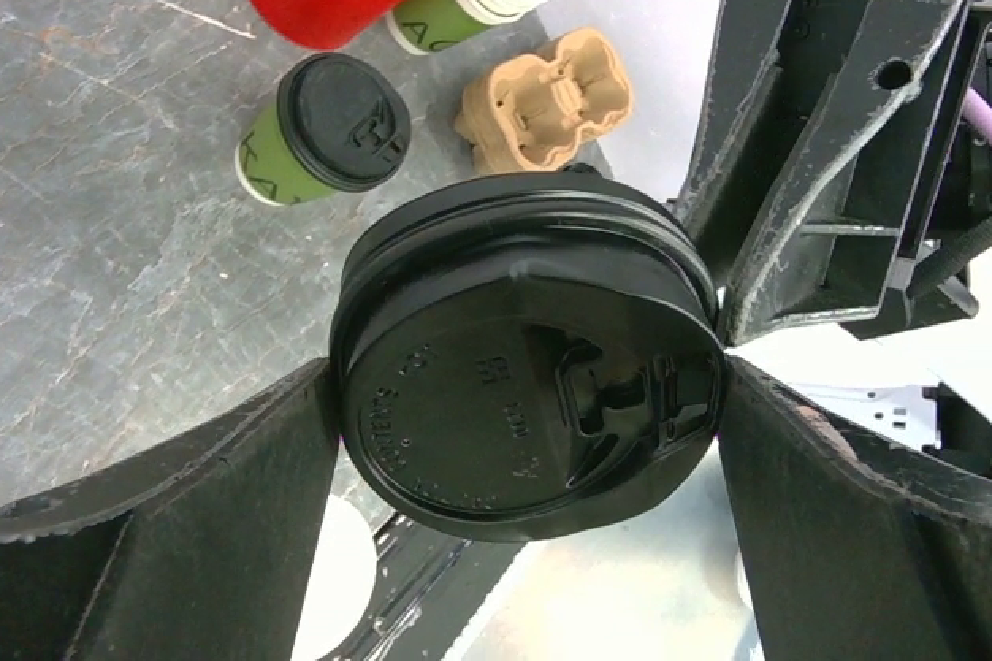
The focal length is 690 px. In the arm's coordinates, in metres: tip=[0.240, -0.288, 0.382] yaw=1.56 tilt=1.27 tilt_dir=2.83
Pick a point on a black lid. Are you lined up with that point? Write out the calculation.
Black lid: at (344, 114)
Where the gripper would land if it went straight down: (526, 368)
Gap right in the image ~ 0.083 m, ignoring height (the point only appears left of the landing spot because of the viewpoint)
Gap up in the image ~ 0.194 m
Image right, in the arm's axes = (cos(yaw), sin(yaw)) = (cos(1.56), sin(1.56)) = (0.011, 1.000)
Image up, in the arm's axes = (-sin(yaw), cos(yaw)) = (-1.000, 0.011)
Move = gap right * image right + gap up * image up = 0.083 * (0.011, 1.000) + 0.194 * (-1.000, 0.011) = (-0.193, 0.085) m
New position = tip + move = (0.240, -0.288) + (-0.193, 0.085) = (0.047, -0.203) m
Length of the move = sqrt((-0.193)**2 + 0.085**2) = 0.211 m
Lined up (within 0.02 m)? 0.211 >= 0.02, so no
